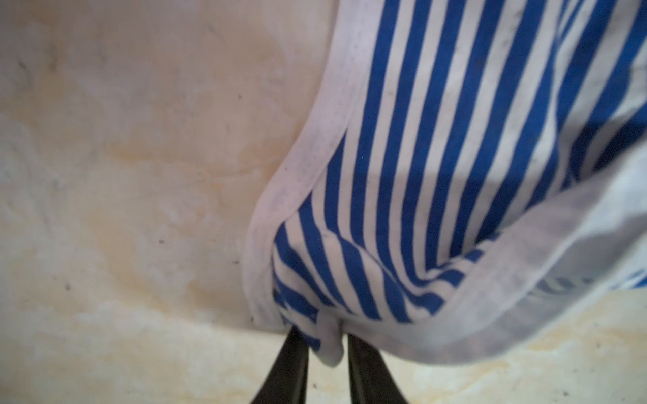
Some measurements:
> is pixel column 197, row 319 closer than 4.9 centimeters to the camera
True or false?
false
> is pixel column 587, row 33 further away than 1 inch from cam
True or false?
true
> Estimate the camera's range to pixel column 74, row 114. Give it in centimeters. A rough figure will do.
about 8 centimeters
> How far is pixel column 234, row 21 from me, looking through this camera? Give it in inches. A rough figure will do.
about 3 inches
